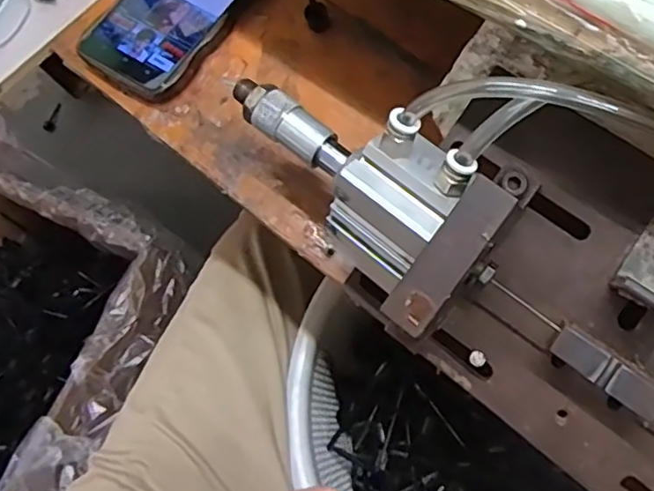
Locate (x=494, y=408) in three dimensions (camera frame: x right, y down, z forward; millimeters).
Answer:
(83, 78, 313)

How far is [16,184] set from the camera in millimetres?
697

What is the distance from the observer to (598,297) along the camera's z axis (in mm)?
296

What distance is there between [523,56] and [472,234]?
0.134 meters

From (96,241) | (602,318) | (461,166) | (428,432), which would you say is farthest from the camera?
(96,241)

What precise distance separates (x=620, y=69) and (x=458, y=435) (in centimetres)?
35.9

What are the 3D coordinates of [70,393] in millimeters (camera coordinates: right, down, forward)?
(-242, 136, 640)

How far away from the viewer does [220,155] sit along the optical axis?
15.36 inches

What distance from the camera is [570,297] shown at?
0.300 m

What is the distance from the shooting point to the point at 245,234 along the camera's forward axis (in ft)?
1.840

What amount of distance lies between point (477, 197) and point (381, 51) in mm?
180

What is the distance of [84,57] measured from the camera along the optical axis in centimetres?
41.4

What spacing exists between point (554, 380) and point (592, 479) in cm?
4.5

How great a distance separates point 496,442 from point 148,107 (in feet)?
1.188

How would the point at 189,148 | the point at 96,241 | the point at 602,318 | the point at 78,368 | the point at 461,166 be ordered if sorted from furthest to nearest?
the point at 96,241 > the point at 78,368 > the point at 189,148 > the point at 602,318 > the point at 461,166

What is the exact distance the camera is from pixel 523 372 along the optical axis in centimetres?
30.8

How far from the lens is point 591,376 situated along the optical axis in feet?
0.885

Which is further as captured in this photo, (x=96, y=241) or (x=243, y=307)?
(x=96, y=241)

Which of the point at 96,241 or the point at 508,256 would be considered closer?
the point at 508,256

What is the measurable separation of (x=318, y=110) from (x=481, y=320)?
6.66 inches

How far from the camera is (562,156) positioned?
0.302 metres

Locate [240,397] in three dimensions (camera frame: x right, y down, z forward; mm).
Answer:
(-64, 111, 498)

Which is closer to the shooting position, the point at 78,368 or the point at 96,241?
the point at 78,368
